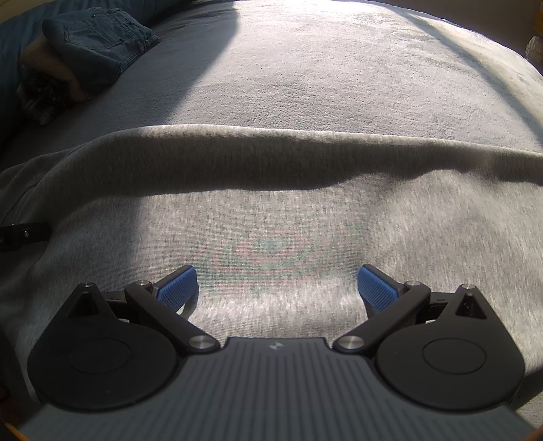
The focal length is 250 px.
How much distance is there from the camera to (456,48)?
358mm

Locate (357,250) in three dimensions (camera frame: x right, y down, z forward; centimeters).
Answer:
(4.9, 2.4, 14.9)

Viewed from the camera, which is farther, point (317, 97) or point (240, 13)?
point (240, 13)

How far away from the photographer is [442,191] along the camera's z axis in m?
0.16

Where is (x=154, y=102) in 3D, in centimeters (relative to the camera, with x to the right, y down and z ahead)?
(-15.2, -13.5, 26.7)

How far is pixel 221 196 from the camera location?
0.18 meters

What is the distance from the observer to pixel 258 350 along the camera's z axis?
5.5 cm

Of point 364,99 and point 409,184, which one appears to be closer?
point 409,184

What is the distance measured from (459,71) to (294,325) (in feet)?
1.46

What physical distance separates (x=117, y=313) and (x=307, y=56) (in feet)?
1.15

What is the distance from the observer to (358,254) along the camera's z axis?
147mm

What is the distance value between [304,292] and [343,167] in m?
0.09

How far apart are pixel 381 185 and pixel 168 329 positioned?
0.531 ft

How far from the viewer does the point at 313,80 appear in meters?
0.26

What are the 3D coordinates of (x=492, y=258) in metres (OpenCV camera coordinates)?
(0.154, 0.034, 0.130)

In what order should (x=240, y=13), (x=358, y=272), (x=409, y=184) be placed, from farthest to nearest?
1. (x=240, y=13)
2. (x=409, y=184)
3. (x=358, y=272)

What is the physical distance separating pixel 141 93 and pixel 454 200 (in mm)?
382

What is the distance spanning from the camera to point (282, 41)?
0.33 metres

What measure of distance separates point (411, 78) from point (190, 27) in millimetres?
502

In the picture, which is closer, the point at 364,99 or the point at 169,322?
the point at 169,322

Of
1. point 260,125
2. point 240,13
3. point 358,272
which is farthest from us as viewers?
point 240,13

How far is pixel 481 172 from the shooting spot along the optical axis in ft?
0.53

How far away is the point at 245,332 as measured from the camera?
12.3 centimetres
